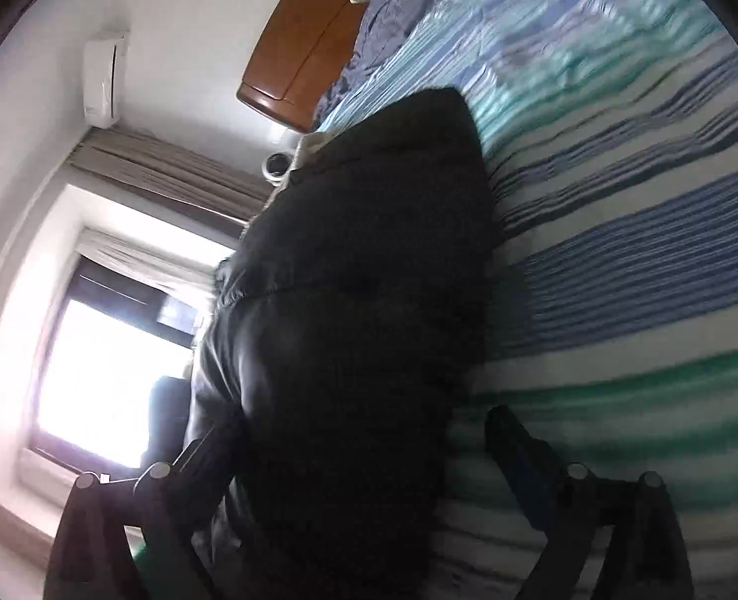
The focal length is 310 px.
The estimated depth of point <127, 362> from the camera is 6.9 ft.
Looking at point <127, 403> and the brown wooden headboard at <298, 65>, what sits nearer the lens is the brown wooden headboard at <298, 65>.
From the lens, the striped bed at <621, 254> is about 0.3 ft away.
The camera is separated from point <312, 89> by 4.4 ft.
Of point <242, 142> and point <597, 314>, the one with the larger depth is point <242, 142>.
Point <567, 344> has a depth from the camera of 0.3 ft.
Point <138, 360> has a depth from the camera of 7.1 ft.
